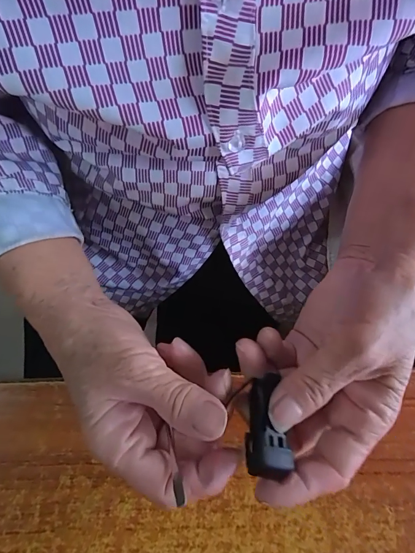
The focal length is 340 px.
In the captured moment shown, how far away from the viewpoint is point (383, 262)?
19.7cm

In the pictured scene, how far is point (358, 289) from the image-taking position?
0.187 m

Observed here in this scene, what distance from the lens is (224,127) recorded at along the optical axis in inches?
7.52

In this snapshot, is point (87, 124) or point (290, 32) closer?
point (290, 32)

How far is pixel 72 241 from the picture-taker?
251 millimetres

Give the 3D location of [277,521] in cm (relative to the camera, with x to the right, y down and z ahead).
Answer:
(4.7, 16.5, 23.0)

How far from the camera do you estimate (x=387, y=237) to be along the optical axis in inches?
8.36

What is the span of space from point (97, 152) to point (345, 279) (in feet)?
0.657

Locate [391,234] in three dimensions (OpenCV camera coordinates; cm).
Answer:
(11.4, -2.6, 21.2)

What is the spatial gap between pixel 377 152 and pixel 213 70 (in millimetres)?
150

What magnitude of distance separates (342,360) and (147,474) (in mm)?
111

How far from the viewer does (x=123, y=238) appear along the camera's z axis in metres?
0.338

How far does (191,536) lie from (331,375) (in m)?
0.155

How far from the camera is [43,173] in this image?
0.263 meters

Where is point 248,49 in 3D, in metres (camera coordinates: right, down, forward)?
(0.021, -0.116, 0.175)

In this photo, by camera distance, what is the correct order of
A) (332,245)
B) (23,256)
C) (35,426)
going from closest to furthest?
(23,256) < (35,426) < (332,245)

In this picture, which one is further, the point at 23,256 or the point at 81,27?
the point at 23,256

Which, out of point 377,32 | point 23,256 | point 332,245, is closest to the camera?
point 377,32

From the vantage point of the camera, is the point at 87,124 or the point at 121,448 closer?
the point at 121,448

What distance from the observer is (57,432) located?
24.5cm

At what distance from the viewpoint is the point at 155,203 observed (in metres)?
0.281

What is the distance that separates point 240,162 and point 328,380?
0.452 ft

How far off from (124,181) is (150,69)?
9.5 centimetres
